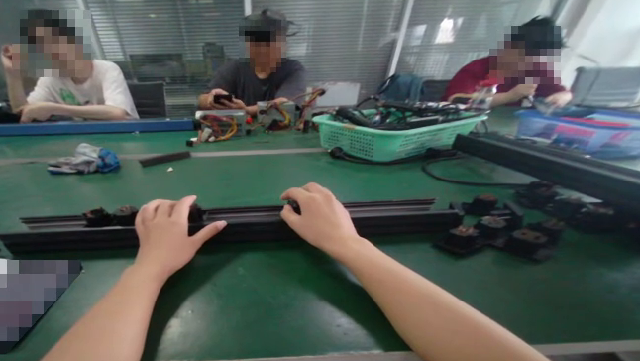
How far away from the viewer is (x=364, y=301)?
0.302 meters

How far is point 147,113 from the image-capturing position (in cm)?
197.4

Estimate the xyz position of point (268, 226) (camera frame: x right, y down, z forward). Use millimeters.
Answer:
(-70, 82, 425)

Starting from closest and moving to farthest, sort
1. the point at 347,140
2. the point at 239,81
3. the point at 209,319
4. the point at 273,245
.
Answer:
the point at 209,319 < the point at 273,245 < the point at 347,140 < the point at 239,81

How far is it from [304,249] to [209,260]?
0.418 ft

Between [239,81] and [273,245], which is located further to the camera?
[239,81]

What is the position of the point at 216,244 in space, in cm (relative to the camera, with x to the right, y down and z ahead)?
(-13.4, 10.7, 38.5)

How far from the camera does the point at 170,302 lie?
0.900 ft

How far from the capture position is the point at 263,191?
0.667 meters

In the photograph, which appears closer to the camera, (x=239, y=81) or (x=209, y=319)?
(x=209, y=319)

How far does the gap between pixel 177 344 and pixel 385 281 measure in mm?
210

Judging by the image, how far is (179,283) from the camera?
30.8 cm

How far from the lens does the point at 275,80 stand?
1.884 meters

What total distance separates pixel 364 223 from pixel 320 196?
0.114m

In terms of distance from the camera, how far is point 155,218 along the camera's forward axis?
34.7 centimetres

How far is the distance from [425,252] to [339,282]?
0.152m

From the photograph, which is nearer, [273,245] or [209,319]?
[209,319]

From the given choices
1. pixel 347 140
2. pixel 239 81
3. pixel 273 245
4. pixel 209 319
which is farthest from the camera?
pixel 239 81

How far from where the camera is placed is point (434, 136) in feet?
3.265

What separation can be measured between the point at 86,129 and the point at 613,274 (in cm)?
152.3

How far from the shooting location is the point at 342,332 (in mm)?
257

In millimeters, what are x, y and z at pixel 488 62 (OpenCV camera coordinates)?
(799, -716, 2037)

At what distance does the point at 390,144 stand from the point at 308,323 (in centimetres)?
64.9
